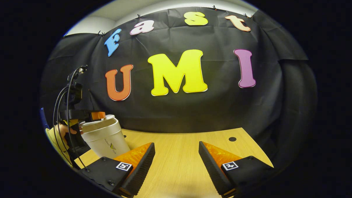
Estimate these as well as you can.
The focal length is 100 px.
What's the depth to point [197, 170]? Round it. 0.30 meters.
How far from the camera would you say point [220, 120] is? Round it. 0.61 meters.
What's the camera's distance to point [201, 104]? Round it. 0.59 meters.
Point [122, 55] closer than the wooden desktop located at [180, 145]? No.
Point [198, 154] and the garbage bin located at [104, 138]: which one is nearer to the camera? The garbage bin located at [104, 138].
